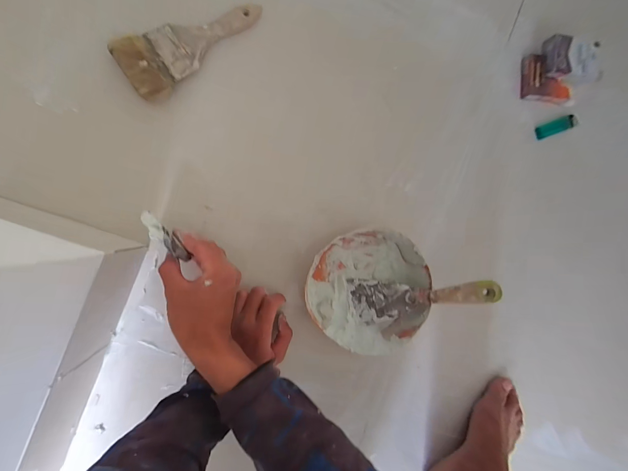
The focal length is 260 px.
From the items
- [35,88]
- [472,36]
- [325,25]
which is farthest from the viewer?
[472,36]

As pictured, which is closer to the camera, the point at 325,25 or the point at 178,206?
the point at 178,206

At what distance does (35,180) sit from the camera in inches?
12.92

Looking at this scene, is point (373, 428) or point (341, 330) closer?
point (341, 330)

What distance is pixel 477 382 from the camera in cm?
45.4

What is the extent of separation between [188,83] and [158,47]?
0.050m

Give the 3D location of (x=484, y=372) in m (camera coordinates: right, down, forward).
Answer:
(0.292, 0.235, 0.454)

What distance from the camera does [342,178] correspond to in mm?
428

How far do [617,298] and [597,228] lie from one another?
0.498 ft

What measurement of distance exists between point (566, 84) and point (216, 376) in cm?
69.2

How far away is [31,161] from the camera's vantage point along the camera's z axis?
328 mm

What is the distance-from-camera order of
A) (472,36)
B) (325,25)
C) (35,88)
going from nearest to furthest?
1. (35,88)
2. (325,25)
3. (472,36)

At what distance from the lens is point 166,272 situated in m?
0.294

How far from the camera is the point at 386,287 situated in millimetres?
385

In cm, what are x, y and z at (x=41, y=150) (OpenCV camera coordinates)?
(-34.0, -10.6, 33.0)

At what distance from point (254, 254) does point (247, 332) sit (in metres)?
0.129

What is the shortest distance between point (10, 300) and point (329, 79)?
435mm

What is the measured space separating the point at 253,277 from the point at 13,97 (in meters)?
0.369

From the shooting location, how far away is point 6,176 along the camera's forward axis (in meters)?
0.323

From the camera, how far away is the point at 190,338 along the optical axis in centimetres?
27.3

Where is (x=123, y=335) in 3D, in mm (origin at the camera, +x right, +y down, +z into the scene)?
(-253, 133, 352)

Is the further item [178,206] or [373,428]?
[373,428]

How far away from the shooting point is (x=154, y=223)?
292 mm
